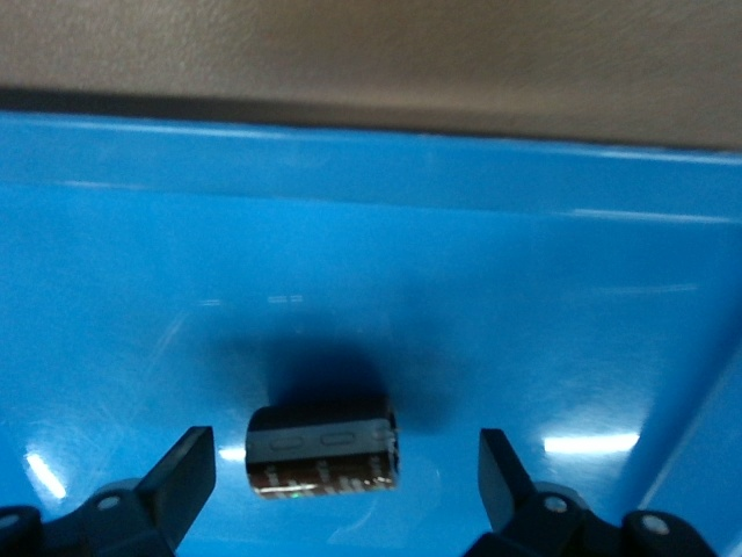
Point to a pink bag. I can't tell, because I don't see any pink bag.
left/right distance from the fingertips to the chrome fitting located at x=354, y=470 The camera can't see the chrome fitting from here.
